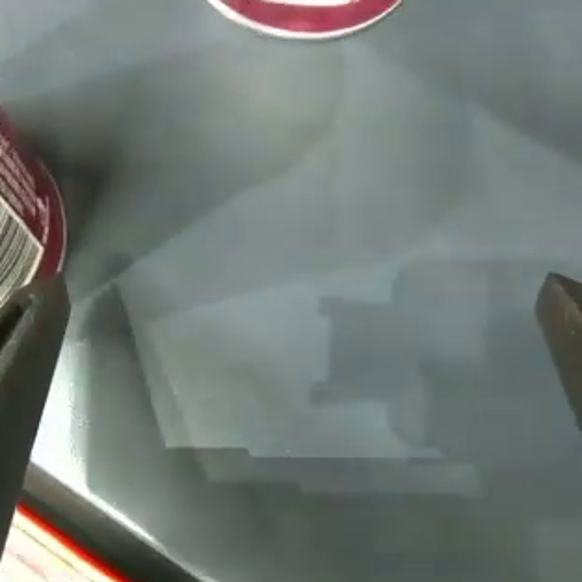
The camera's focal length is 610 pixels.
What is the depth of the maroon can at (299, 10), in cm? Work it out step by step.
Actual size ~ 4.5 cm
Endpoints: (218, 10), (391, 10)
Apparent size = 391 - 218 = 173 px
Distance from the camera = focal length * actual size / apparent size = 610 * 4.5 / 173 = 15.9 cm
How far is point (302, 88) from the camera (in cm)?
15.8
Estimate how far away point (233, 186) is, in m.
0.150
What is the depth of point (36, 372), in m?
0.110
